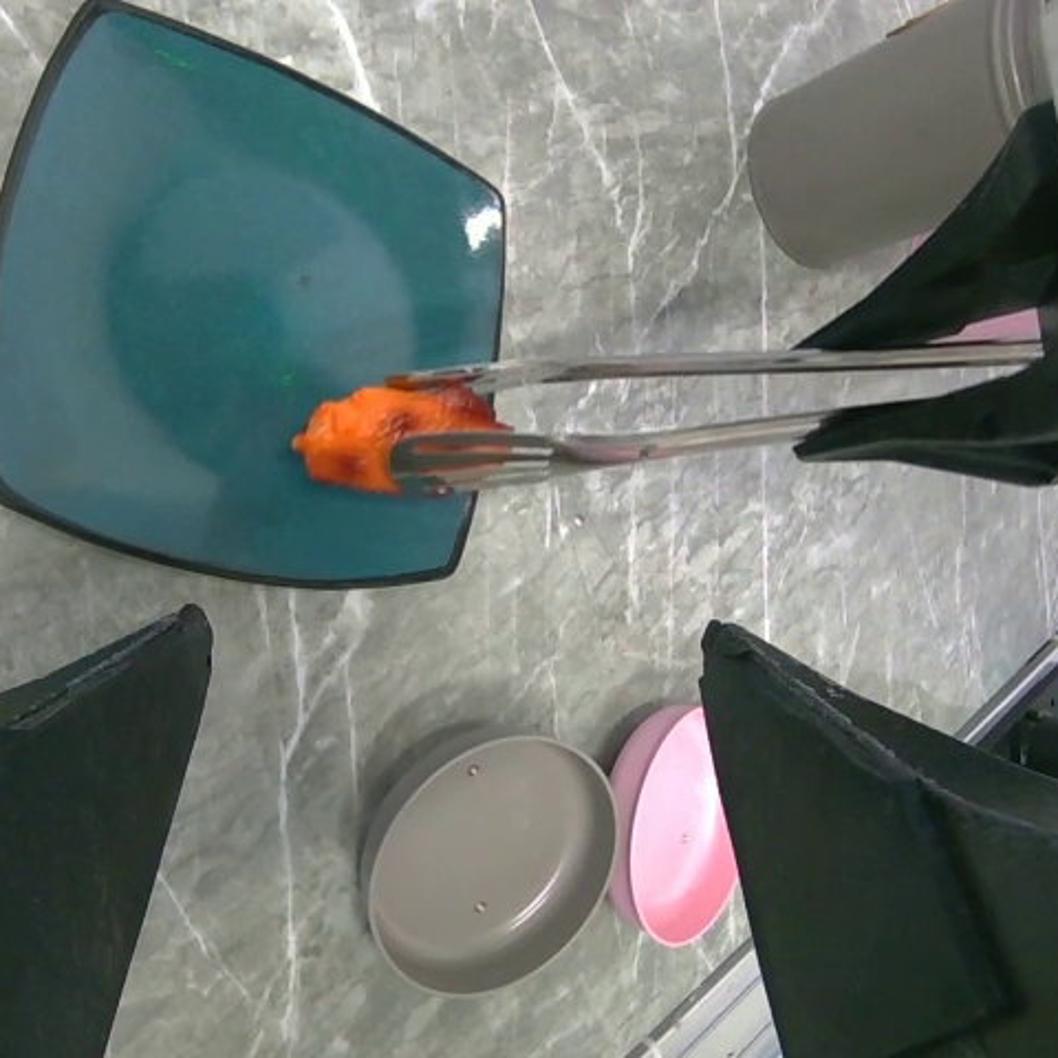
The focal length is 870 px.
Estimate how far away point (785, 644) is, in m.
0.50
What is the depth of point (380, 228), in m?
0.34
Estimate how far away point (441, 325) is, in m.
0.35
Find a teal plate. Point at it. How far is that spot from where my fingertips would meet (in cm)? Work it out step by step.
Where the fingertips would meet: at (451, 637), depth ≈ 14.9 cm
Teal plate: at (228, 247), depth ≈ 30.6 cm
Ahead = object depth - fingertip depth = 30.6 - 14.9 = 15.7 cm
Right of the fingertips ≈ -8.6 cm
Down from the fingertips ≈ -12.0 cm
Straight-line distance = sqrt(ahead^2 + right^2 + down^2) = sqrt(15.7^2 + (-8.6)^2 + (-12.0)^2) = 21.6 cm
